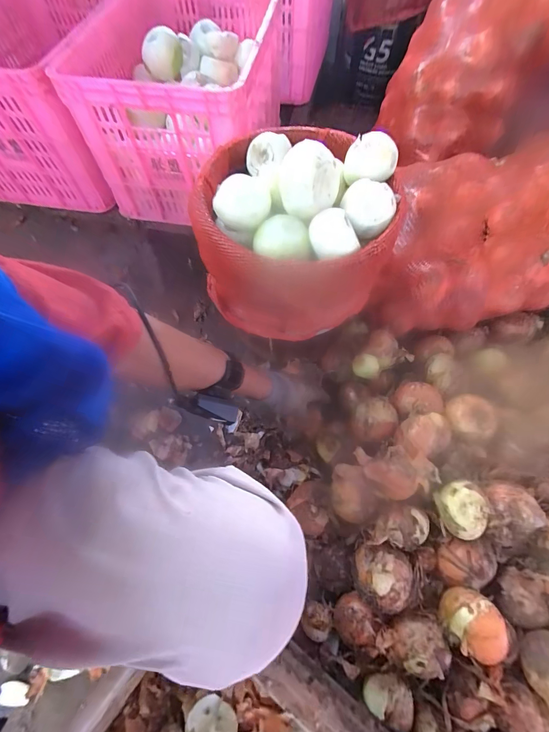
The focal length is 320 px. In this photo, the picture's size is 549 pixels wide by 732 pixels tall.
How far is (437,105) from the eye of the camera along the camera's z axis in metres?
0.833

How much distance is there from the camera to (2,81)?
57.9 cm

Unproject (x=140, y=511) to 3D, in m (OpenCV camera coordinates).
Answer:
(-0.088, 0.096, 0.209)

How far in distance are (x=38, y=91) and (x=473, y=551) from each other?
1.075 metres

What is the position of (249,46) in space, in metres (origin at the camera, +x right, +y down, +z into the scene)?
(-0.053, -0.662, 0.660)

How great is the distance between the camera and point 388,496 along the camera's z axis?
504 millimetres

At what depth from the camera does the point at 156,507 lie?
0.207 metres

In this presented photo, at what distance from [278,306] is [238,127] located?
0.376m

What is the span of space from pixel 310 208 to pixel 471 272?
403 mm

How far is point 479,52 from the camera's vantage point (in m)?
0.729

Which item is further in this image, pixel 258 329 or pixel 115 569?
pixel 258 329

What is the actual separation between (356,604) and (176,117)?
34.72 inches

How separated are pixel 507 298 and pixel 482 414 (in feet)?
0.860

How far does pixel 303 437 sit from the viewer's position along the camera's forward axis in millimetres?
632

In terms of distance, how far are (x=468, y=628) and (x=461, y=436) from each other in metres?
0.274

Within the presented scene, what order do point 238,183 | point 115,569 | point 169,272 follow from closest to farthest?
point 115,569 → point 238,183 → point 169,272

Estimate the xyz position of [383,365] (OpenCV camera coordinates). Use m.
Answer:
(0.217, 0.000, 0.634)

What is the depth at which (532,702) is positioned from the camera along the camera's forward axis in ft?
1.467

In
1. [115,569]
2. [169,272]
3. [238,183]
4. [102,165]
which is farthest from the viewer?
[169,272]

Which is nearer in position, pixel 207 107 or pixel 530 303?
pixel 207 107

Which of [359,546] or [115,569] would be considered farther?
[359,546]

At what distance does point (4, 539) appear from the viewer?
0.224 m

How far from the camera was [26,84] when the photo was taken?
574 mm
